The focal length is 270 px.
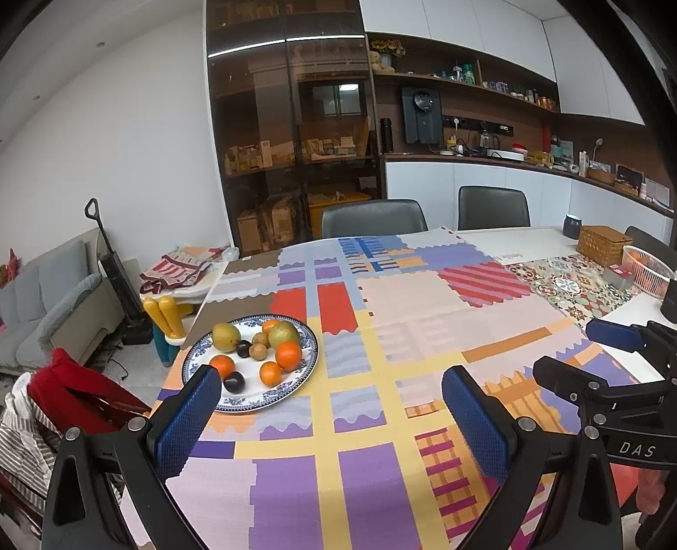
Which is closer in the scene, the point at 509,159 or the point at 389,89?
the point at 509,159

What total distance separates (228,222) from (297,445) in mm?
1283

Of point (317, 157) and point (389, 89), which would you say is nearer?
point (317, 157)

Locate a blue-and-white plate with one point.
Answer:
[306, 339]

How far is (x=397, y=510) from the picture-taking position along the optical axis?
17.2cm

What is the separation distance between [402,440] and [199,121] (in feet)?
5.987

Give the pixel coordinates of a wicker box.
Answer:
[604,244]

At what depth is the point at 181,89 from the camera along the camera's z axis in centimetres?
119.3

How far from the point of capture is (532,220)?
1.434 meters

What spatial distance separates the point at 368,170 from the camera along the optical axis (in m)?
1.469

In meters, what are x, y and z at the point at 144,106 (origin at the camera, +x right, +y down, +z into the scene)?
(-1.272, -1.159, 1.168)

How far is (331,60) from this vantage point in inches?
42.42

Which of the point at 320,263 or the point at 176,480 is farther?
the point at 320,263

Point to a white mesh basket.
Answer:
(647, 269)

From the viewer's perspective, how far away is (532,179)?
131.6 cm

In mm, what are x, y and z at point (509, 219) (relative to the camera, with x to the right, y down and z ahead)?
(741, -250, 980)

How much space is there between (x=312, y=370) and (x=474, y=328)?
0.270m

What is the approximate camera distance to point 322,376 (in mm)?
344

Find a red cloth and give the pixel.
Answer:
(72,388)

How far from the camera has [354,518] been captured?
0.555ft

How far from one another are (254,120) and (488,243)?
1.231 m
